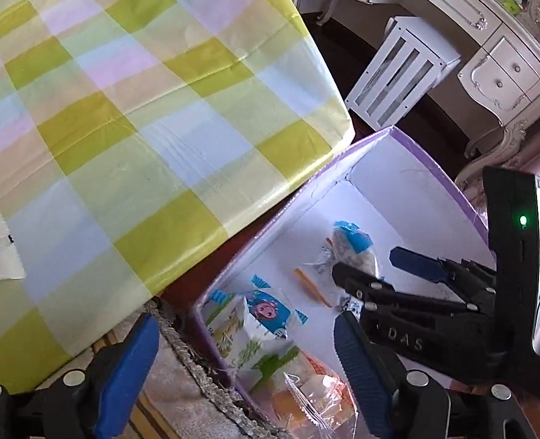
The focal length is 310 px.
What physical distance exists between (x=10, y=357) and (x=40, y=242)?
0.068 meters

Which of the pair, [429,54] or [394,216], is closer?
[394,216]

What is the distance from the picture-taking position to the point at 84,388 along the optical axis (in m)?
0.061

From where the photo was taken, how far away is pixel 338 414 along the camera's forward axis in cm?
18.3

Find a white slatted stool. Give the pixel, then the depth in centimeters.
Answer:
(400,67), 95.2 centimeters

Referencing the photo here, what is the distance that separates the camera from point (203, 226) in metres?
0.173

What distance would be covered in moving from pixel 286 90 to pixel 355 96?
3.448 ft

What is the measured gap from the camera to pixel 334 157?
0.245 metres

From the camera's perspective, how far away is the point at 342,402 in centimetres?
18.9

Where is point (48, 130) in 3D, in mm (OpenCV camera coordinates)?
(-150, -65, 164)

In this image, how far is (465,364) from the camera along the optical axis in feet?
0.362

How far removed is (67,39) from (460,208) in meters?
0.464

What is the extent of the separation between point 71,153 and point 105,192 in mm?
41

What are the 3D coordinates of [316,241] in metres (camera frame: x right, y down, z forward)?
(0.054, 0.026, 0.357)

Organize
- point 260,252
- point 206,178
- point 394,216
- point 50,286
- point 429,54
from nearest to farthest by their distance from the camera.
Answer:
point 50,286
point 206,178
point 260,252
point 394,216
point 429,54

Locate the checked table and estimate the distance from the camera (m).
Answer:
(107,58), 0.205 m

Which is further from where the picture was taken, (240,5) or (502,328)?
(240,5)

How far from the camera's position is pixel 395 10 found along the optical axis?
49.83 inches

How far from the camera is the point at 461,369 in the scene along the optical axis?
11.2cm
